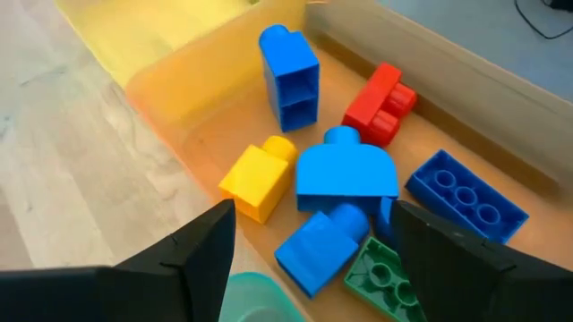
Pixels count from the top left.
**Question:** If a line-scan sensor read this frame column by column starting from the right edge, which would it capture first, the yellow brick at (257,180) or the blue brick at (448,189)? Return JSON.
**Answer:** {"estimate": "the blue brick"}

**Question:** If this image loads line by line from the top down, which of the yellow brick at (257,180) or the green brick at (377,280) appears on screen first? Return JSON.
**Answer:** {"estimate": "the yellow brick"}

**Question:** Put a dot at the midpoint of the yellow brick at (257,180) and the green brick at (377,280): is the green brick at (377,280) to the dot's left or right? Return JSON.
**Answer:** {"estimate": "right"}

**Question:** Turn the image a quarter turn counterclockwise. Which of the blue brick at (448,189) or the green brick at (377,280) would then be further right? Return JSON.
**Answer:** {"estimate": "the green brick"}

